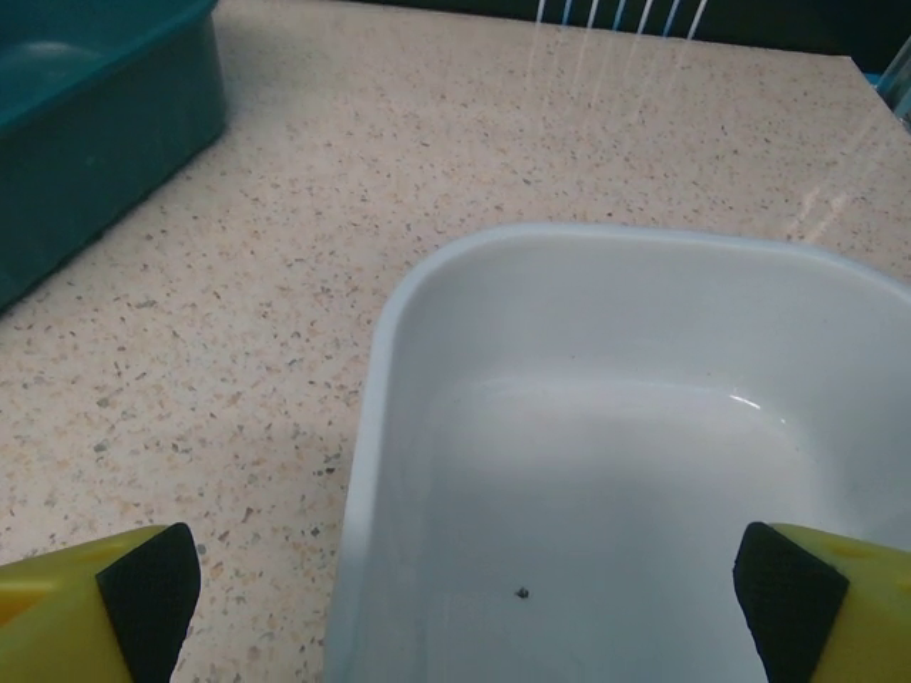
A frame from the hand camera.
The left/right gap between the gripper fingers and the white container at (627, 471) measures six centimetres to the right.
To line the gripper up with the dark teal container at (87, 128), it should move fourteen centimetres to the left and five centimetres up.
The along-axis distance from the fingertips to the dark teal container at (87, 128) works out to fifteen centimetres.
